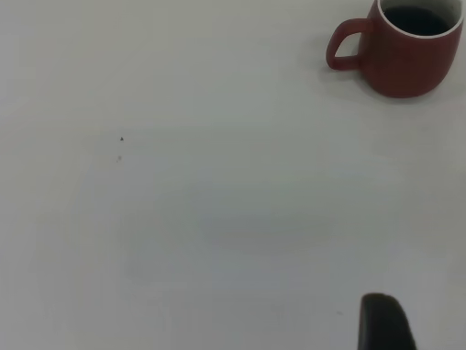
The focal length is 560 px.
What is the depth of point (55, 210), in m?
0.524
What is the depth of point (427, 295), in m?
0.485
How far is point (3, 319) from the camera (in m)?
0.480
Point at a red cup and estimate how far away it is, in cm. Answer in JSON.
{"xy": [407, 43], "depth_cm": 50.1}
